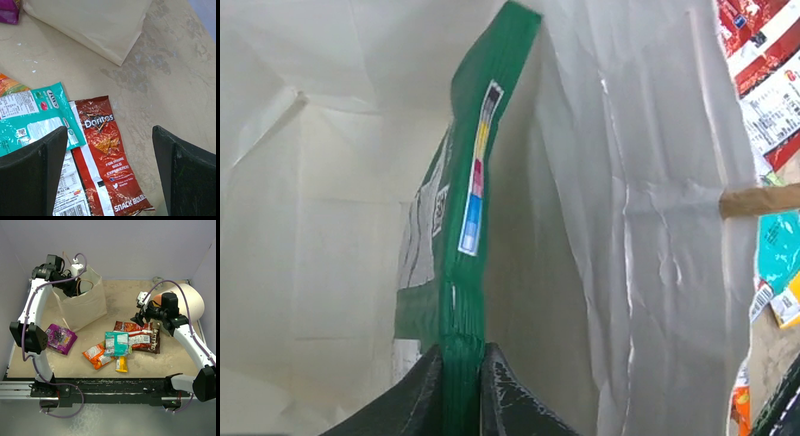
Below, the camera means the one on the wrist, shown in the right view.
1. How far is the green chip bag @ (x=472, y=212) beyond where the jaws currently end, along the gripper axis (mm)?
25
